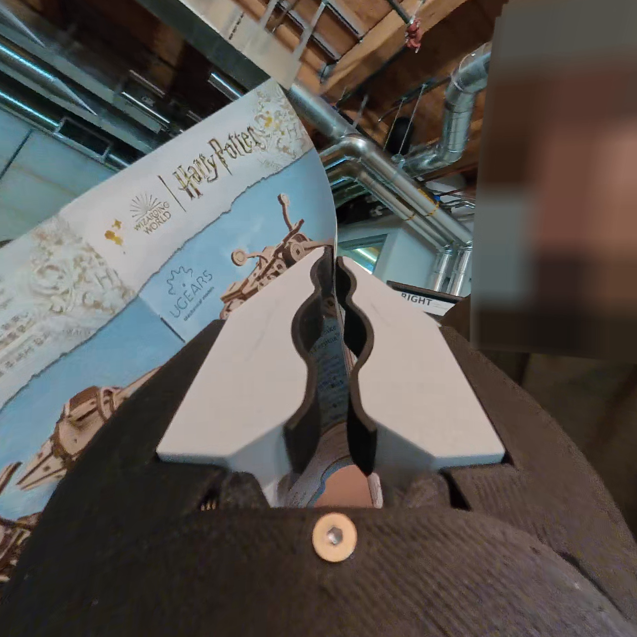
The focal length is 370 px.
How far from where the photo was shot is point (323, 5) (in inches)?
99.86

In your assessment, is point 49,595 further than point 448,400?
No

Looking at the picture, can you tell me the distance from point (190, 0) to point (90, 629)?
3.007 metres

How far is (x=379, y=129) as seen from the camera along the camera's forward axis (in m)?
3.575

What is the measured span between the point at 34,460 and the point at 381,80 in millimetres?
3745

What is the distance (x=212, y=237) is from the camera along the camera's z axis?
13.3cm

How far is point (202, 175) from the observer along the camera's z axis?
0.129 metres

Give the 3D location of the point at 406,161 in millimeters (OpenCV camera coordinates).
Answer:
(770, -1355, 2970)

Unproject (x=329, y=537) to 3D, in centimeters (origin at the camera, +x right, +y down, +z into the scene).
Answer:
(0.2, 3.0, 5.5)

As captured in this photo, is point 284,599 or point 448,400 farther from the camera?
point 448,400

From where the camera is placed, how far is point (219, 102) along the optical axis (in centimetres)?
409.2

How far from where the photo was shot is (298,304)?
102 millimetres

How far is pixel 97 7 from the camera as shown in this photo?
351.9cm

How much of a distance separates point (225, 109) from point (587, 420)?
0.360 m

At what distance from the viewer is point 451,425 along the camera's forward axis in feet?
0.231

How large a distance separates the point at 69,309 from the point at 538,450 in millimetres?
125

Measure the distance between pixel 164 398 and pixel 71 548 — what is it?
27mm

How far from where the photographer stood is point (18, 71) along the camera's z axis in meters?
4.161

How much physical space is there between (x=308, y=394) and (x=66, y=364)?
0.268 ft

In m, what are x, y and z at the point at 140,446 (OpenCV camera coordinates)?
(-0.031, 0.022, 0.070)

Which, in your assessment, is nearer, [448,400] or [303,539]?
[303,539]
